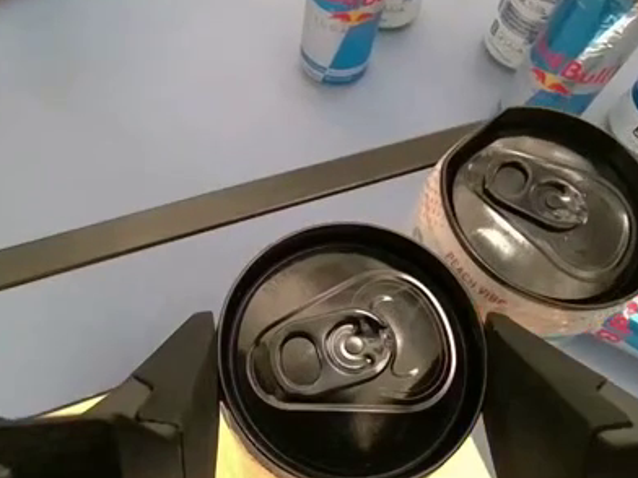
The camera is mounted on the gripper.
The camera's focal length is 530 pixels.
the can @ <347, 347> depth estimate - 4.6 inches
depth at the spot at pixel <2, 57> - 14.8 inches
camera range to the spot at pixel <331, 112> - 15.1 inches
the spot at pixel <77, 210> depth value - 12.9 inches
shallower of the spot at pixel <5, 80> and the spot at pixel <464, 210> - the spot at pixel <464, 210>
the spot at pixel <466, 95> depth (from camera) - 15.9 inches
